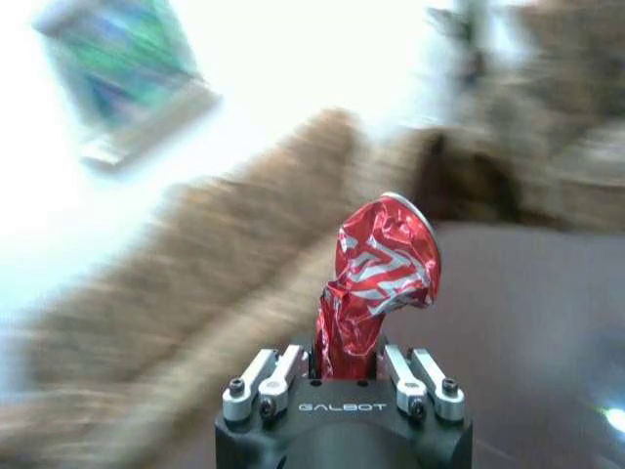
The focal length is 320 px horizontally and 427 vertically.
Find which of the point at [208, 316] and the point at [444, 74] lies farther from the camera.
That would be the point at [444, 74].
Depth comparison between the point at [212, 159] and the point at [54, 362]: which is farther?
The point at [212, 159] is farther.
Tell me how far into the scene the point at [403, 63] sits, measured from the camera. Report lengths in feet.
Close to 6.9 ft.
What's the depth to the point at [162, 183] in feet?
6.0 ft, roughly.
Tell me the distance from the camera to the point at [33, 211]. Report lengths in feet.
Somewhere near 5.6 ft.
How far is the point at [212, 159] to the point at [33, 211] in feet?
Best guess: 3.2 ft.
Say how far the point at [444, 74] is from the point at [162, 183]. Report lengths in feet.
6.3 ft or so.
